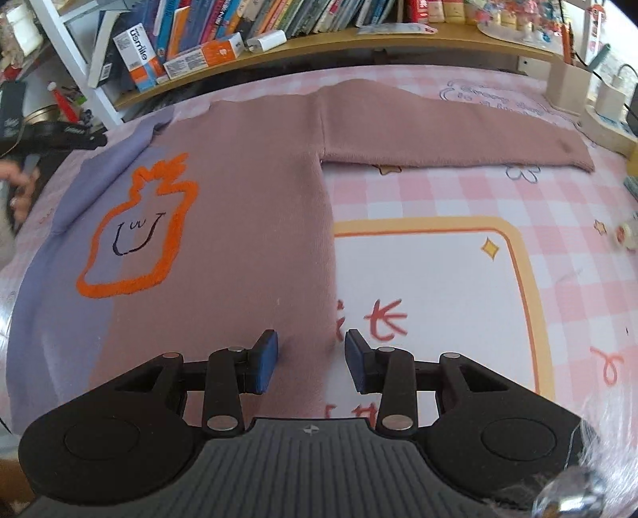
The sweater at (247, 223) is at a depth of 221 mm.
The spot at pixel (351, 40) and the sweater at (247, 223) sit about 351 mm from each other.
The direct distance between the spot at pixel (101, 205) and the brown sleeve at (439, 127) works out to 388 mm.
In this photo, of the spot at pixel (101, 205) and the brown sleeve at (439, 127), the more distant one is the spot at pixel (101, 205).
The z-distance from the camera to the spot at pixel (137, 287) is 210 mm.
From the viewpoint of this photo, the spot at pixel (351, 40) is 349 mm away.
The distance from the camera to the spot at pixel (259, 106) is 315 mm.
